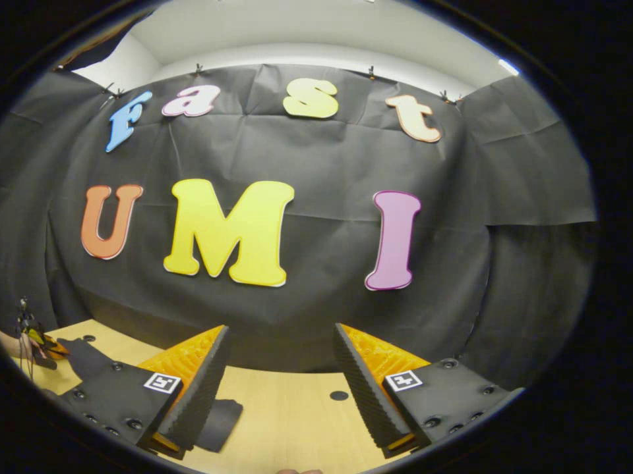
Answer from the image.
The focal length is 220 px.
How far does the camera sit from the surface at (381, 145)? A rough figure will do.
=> 61 cm
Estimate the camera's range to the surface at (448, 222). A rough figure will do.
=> 61 cm
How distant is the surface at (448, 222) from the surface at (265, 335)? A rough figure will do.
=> 69 cm
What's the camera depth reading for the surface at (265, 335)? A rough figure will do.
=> 50 cm
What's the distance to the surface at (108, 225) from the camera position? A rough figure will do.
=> 43 cm
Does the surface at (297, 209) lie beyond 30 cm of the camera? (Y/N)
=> Y
